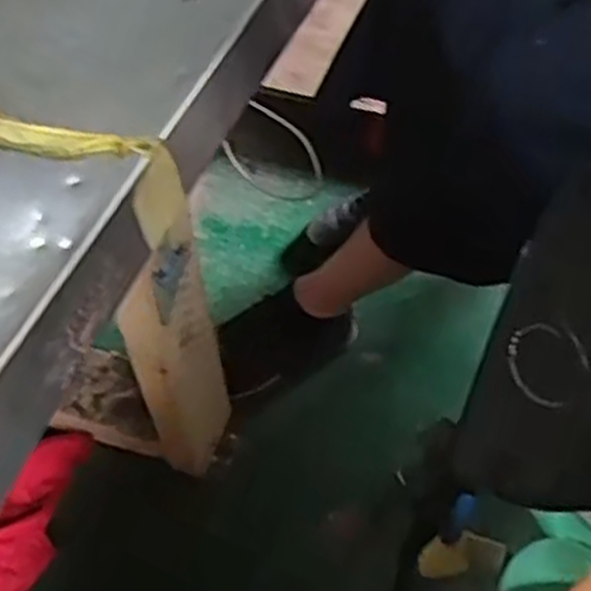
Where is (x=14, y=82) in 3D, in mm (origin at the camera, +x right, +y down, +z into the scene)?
(-172, -131, 536)

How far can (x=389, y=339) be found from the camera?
1.218m

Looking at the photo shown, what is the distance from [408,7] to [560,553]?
2.168ft

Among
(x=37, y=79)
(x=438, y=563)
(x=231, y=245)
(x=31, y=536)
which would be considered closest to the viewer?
(x=37, y=79)

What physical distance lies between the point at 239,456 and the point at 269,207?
43.6 cm

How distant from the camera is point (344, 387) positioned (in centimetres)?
117.4

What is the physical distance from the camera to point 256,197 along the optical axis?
1379 mm

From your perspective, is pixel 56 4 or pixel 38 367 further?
pixel 56 4

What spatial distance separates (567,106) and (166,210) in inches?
21.13

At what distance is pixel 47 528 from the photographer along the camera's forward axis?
105.7cm

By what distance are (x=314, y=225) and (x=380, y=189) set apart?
16.5cm

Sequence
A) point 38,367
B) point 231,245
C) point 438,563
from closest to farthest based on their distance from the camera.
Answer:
point 38,367 → point 438,563 → point 231,245

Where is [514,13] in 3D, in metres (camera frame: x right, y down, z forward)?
(0.217, -0.280, 0.837)

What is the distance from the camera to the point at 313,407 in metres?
1.150

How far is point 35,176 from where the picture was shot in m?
0.474

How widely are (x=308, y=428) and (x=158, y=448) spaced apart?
0.197m

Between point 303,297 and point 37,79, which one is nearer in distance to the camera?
point 37,79

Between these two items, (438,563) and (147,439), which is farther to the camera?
(147,439)

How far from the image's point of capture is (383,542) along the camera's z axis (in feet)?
3.462

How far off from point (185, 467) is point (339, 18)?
2.838ft

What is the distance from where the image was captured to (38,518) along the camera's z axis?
1059mm

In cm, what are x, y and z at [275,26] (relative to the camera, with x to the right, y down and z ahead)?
(-1.8, -23.6, 74.8)

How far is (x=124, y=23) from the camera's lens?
22.28 inches
